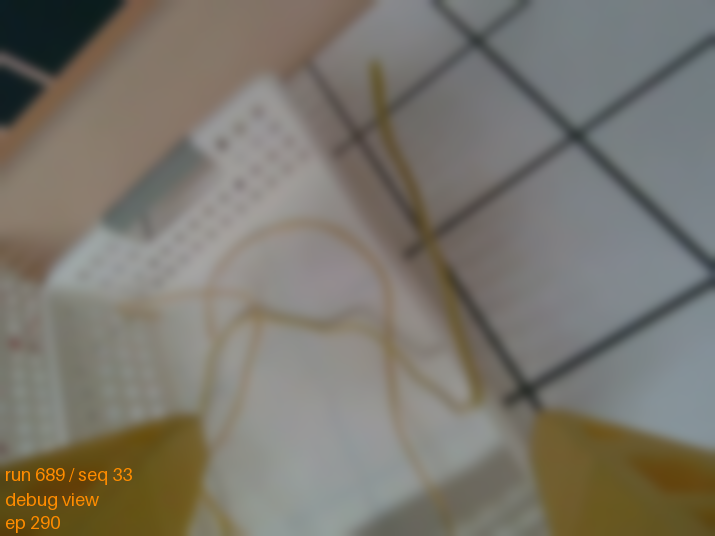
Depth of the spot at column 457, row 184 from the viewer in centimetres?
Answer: 26.6 cm
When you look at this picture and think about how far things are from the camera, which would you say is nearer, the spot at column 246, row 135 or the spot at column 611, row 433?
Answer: The spot at column 611, row 433
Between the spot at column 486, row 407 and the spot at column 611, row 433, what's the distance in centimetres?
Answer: 15.2 cm
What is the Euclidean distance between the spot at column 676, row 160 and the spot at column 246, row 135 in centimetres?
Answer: 23.4 cm
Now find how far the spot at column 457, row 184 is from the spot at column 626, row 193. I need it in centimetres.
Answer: 8.9 cm
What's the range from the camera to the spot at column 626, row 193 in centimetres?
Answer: 22.2 cm
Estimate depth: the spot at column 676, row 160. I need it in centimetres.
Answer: 21.6 cm
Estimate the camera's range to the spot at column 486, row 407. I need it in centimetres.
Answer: 22.1 cm
